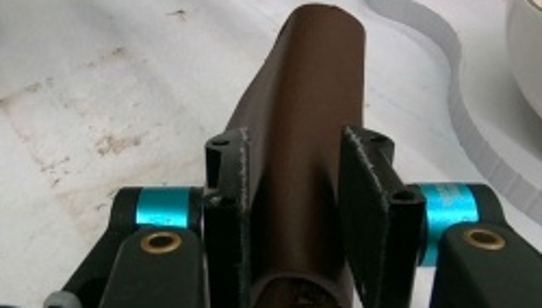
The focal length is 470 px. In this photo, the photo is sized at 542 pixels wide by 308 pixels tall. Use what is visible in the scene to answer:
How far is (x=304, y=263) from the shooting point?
3.68 inches

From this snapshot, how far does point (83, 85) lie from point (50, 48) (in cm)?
4.5

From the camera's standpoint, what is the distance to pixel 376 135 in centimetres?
10.7

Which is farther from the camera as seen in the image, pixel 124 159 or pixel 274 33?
pixel 274 33

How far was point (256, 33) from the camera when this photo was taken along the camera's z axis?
0.289 m

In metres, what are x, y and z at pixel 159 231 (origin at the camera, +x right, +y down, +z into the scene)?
(-0.018, 0.013, 0.076)

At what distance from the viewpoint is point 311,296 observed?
96 millimetres

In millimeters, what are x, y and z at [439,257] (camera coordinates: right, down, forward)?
(27, 17, 76)

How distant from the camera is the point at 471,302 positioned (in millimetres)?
64

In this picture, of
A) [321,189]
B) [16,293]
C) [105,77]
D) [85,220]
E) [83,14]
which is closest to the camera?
[321,189]

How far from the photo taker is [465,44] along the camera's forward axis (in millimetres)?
252

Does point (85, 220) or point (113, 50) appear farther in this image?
point (113, 50)

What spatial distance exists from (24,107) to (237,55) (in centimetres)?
11.8

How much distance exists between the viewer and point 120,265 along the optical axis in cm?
6.7

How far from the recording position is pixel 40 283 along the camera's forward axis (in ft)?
0.578

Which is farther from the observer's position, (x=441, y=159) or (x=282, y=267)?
(x=441, y=159)

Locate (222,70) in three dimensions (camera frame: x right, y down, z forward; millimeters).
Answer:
(-27, -46, 265)

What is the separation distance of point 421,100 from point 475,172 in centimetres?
5.0

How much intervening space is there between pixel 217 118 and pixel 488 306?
0.627ft

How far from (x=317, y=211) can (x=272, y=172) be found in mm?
15

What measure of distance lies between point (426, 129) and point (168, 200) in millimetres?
170

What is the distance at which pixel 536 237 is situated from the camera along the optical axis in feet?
0.618

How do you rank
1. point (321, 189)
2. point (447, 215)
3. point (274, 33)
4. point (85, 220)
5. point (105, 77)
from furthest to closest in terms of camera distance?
point (274, 33) > point (105, 77) > point (85, 220) > point (321, 189) > point (447, 215)
